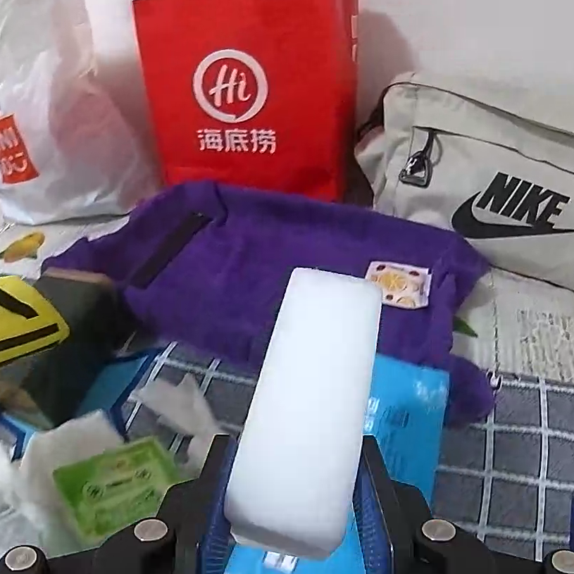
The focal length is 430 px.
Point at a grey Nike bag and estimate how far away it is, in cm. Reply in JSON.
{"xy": [553, 190], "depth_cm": 35.8}
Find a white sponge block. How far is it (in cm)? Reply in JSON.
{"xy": [294, 467], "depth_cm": 9.9}
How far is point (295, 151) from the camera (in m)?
0.441
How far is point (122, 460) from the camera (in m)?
0.248
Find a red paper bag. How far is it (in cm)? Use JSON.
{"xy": [248, 66], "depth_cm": 38.3}
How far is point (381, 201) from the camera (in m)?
0.450
